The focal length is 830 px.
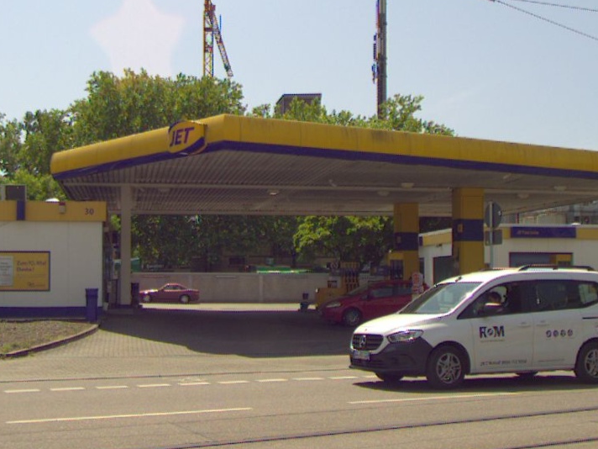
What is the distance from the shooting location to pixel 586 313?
13.9 metres

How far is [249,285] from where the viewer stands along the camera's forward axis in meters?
58.0

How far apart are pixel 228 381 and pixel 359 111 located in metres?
63.1

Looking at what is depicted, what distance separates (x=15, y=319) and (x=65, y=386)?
35.9 feet

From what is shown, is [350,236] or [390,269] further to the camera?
[350,236]

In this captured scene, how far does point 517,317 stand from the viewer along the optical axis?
1332 cm

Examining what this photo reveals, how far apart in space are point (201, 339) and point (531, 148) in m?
12.5

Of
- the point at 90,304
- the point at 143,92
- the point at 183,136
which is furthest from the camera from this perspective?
the point at 143,92

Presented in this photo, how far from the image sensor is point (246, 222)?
67.5m

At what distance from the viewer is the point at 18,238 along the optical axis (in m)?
25.1

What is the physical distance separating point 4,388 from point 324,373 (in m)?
5.43

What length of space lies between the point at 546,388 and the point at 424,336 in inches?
71.4

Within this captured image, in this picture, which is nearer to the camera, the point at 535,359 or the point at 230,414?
the point at 230,414

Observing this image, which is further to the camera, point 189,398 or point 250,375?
point 250,375

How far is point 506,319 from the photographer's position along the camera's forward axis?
43.4ft

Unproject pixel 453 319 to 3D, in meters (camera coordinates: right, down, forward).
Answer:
(2.31, 1.39, 12.93)

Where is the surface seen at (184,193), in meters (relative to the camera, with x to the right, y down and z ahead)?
(-5.03, -1.27, 35.46)

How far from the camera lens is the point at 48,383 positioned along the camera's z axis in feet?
40.4

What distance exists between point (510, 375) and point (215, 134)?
10274 millimetres

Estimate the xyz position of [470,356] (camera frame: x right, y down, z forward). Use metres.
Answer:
(2.57, 1.95, 12.97)

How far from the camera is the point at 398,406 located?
33.4 ft

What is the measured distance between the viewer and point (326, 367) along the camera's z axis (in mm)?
16010

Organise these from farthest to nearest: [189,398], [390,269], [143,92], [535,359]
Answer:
[143,92] → [390,269] → [535,359] → [189,398]
